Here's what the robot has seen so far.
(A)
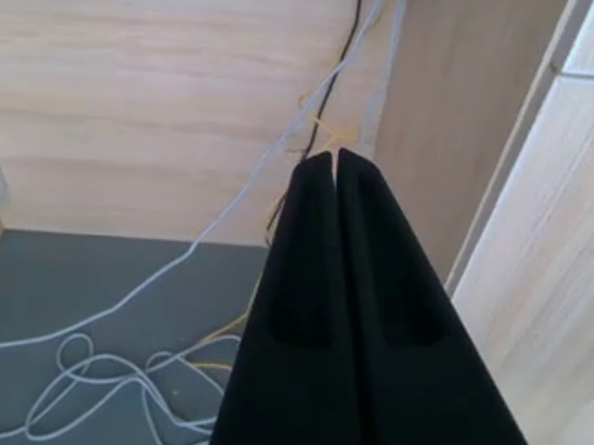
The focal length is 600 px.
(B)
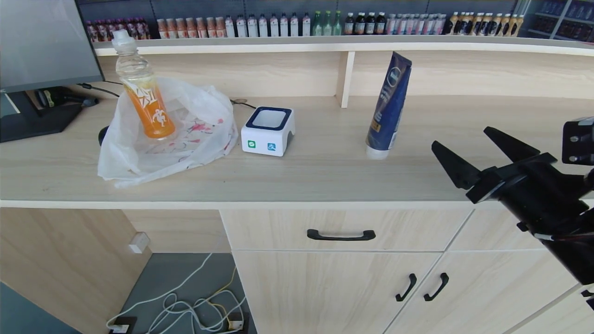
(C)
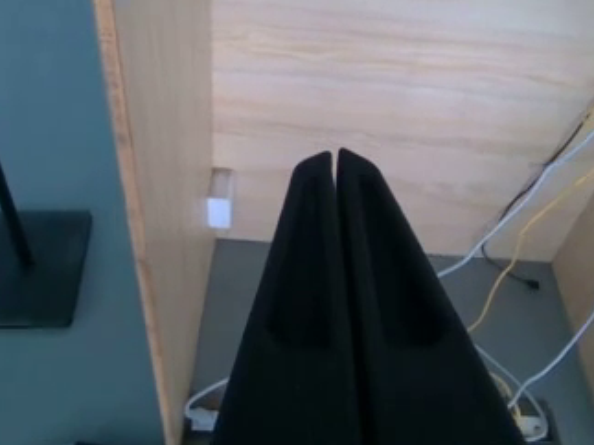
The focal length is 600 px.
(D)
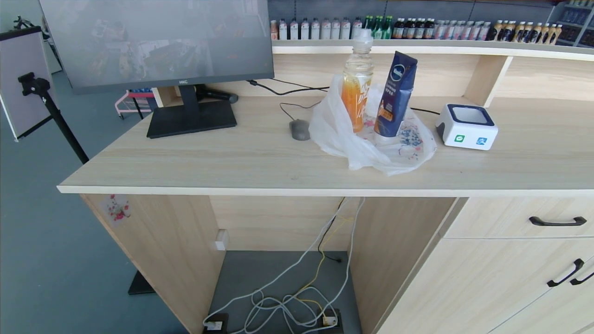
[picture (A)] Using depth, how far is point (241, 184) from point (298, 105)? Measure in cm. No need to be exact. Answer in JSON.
{"estimate_cm": 22}
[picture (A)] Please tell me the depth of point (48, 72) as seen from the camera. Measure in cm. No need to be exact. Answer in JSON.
{"estimate_cm": 98}
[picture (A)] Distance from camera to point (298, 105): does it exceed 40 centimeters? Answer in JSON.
{"estimate": true}
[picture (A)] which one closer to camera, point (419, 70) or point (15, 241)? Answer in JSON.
{"estimate": "point (419, 70)"}
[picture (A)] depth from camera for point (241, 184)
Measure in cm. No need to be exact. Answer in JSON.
{"estimate_cm": 116}
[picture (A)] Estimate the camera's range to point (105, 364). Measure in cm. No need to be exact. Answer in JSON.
{"estimate_cm": 111}
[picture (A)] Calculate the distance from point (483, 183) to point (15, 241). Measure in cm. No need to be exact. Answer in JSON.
{"estimate_cm": 104}
